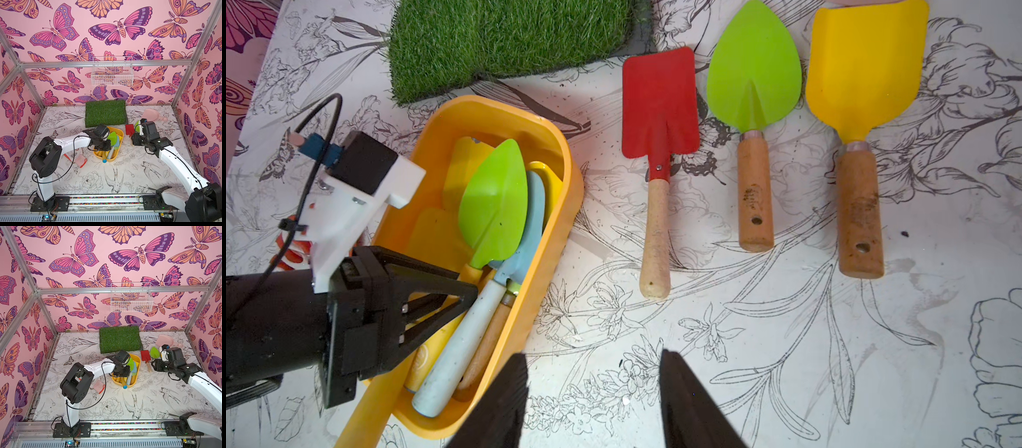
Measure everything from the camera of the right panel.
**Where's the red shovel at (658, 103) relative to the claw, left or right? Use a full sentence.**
With respect to the fingers, the red shovel at (658, 103) is located on the right.

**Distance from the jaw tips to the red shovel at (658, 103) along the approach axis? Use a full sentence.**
Counting only the direction the gripper points, the red shovel at (658, 103) is ahead of the jaw tips by 8.4 in.

